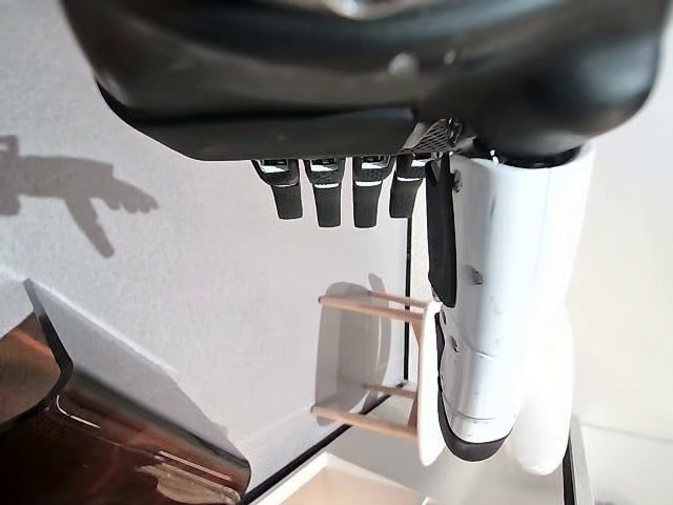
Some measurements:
1. which is nearer, pixel <381, 450> or pixel <629, 367>
Answer in a sentence.
That's pixel <381, 450>.
2. Distance of pixel <648, 433> from the lens (m)? Answer in a sentence.
I'd say 1.25m.
3. What's the range from the camera to pixel <358, 404> (m)? Tell me briefly.
Maybe 1.28m.
4. How far is pixel <358, 404> to pixel <648, 433> (m)? Tell me briefly.
Close to 1.08m.
5. I need to know which is nearer the camera, pixel <47, 260> or pixel <650, 428>. Answer in a sentence.
That would be pixel <47, 260>.
